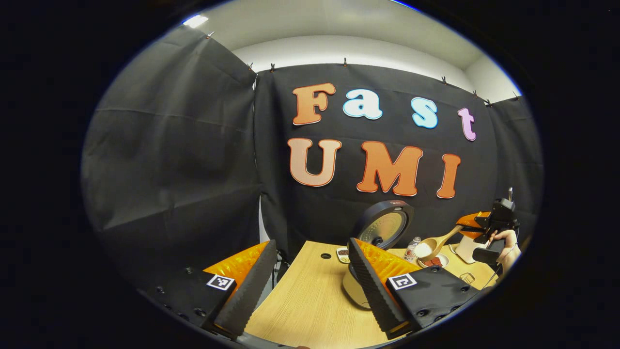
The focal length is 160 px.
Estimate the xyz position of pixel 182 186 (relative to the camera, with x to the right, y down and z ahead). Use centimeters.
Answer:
(-50.8, 4.6, 45.8)

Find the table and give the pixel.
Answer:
(310,300)

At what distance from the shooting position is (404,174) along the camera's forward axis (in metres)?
0.75

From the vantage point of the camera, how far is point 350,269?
418mm

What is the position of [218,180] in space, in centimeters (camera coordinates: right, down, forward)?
(-45.3, 1.9, 66.5)

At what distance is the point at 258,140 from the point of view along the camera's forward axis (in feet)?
3.17

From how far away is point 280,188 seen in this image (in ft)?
3.38

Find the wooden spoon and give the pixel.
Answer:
(433,246)

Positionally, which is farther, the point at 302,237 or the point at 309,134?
the point at 302,237

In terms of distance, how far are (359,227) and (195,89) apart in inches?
35.39

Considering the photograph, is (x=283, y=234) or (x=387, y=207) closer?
(x=387, y=207)

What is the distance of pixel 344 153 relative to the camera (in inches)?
32.89

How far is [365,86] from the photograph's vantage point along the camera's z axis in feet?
2.50

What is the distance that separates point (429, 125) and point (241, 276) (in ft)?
3.50

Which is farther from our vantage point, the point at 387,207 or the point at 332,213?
the point at 332,213

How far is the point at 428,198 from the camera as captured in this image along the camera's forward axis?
72.4 centimetres

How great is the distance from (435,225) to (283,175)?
109.7 centimetres

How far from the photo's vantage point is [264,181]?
3.319ft

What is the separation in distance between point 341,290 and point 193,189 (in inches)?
29.91

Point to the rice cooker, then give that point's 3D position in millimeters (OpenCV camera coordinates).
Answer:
[382,228], at (243, 196, 452)
